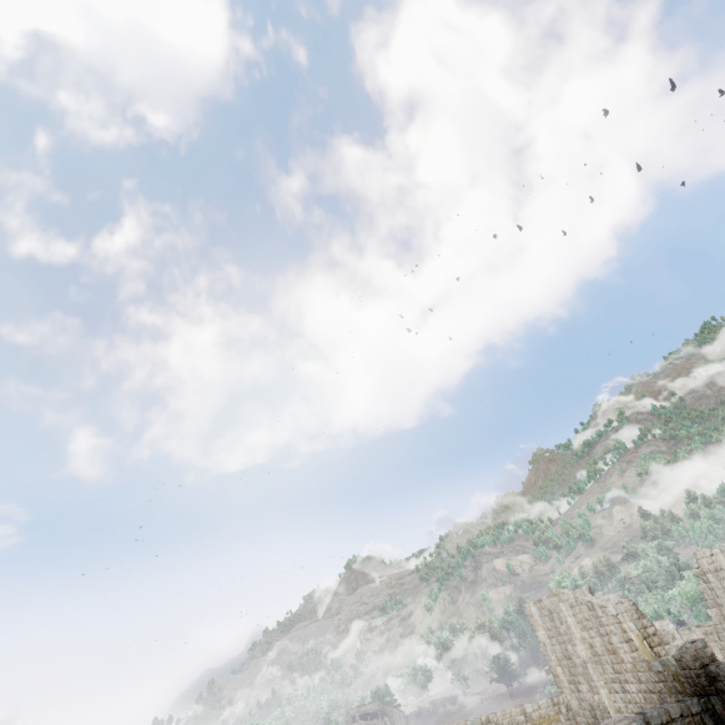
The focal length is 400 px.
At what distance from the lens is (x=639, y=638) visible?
965 inches

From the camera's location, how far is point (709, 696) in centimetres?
1995

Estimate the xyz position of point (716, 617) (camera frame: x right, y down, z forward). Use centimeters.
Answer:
(2471, 1778, 2919)

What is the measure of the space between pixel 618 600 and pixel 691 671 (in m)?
5.47

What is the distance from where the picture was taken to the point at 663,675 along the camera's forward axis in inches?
896

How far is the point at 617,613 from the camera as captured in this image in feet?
83.7

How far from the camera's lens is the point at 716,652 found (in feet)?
95.9

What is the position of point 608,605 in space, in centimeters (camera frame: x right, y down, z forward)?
(1547, 1537, 2616)

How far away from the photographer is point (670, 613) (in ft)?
204

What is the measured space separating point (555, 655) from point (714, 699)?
14.4 m

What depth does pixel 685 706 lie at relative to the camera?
1961 centimetres

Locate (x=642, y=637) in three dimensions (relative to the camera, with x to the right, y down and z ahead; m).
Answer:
(16.45, 16.21, 24.55)

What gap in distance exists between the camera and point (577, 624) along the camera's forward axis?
96.0ft

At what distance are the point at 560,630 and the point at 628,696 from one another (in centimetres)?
588

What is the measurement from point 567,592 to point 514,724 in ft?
32.8

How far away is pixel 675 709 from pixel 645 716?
5.19 ft

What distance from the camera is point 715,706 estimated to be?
64.7ft
